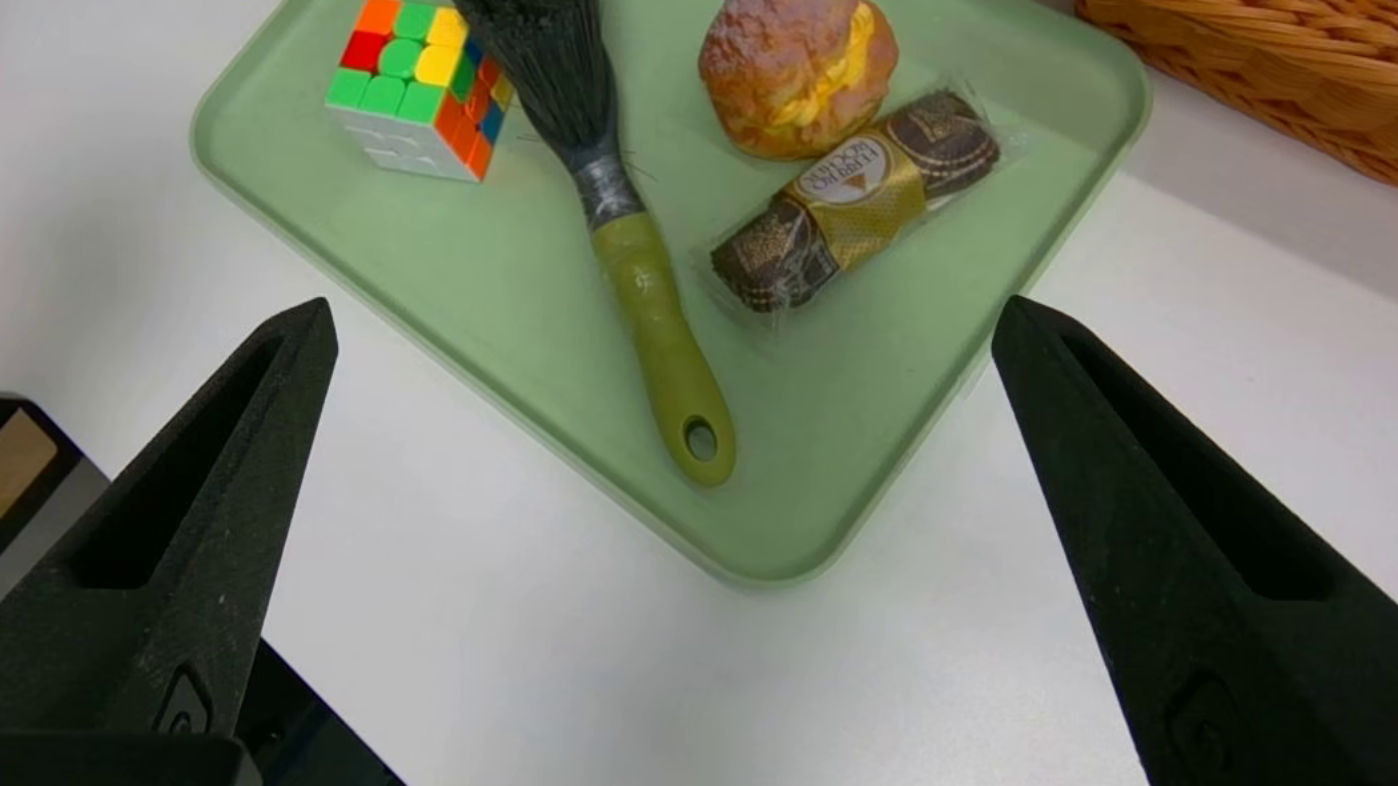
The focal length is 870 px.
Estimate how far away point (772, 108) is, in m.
0.340
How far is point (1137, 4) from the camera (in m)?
0.313
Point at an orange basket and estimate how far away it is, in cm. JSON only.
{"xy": [1305, 45], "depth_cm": 25.5}
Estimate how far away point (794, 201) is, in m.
0.331
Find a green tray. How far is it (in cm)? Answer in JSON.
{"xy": [465, 255], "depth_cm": 39.6}
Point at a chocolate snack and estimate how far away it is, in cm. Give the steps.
Position in the image: (920, 155)
Edges: (731, 289), (977, 113)
Size in pixels = √((977 - 731)² + (289 - 113)²) = 302 px
Real size ≈ 11.5 cm
Depth = focal length · real size / size in pixels = 870 · 11.5 / 302 = 33.1 cm
